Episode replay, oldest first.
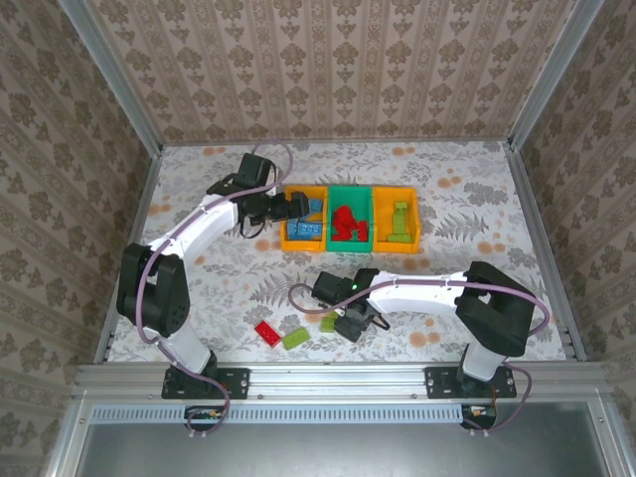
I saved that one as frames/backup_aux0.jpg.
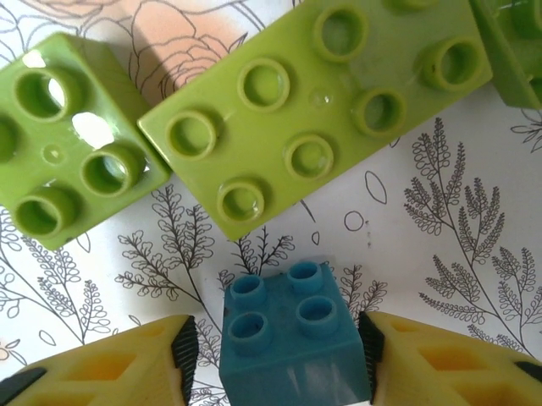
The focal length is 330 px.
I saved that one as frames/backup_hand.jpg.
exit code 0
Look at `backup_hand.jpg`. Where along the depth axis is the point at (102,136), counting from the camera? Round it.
~6 centimetres
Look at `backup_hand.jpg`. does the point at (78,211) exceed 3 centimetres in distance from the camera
Yes
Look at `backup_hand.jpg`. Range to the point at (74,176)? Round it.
~6 centimetres
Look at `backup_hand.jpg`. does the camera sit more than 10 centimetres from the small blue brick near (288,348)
No
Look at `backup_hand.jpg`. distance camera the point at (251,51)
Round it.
~6 centimetres
